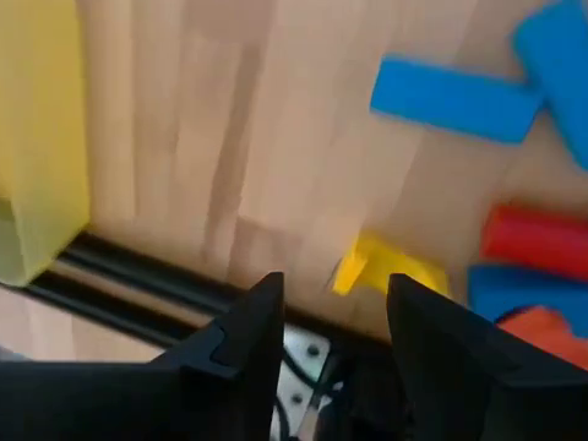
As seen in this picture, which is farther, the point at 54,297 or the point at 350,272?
the point at 54,297

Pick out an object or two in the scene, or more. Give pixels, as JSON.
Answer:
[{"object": "yellow arch block", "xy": [386, 266]}]

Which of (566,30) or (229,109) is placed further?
(229,109)

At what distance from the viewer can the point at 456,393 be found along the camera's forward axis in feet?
0.224

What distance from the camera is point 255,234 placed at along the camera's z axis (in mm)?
264

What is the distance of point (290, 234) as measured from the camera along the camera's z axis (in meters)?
0.256

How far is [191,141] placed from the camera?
244 mm

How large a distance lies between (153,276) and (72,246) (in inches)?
2.54

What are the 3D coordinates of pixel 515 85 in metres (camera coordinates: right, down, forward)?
(0.104, -0.064, 0.186)

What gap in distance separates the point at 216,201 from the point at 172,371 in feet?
0.750

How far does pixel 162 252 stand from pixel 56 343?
0.181 metres

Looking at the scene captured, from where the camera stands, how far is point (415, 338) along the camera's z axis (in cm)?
8.5

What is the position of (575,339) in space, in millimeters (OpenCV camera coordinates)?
(142, 61, 199)

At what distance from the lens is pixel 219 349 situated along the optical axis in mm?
64

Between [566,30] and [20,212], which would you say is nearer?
[566,30]

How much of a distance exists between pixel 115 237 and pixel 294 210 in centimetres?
14.4

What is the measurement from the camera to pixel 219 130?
0.774 feet

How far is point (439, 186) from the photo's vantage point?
218mm
